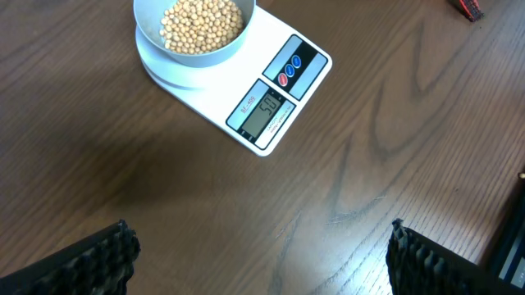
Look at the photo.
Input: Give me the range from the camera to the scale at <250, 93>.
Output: 307 mm
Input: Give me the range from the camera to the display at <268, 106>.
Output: 308 mm
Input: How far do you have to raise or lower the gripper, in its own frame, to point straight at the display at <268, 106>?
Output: down: 20 mm
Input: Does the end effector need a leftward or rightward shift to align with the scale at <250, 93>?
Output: left
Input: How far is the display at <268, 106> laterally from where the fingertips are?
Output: right: 5 mm
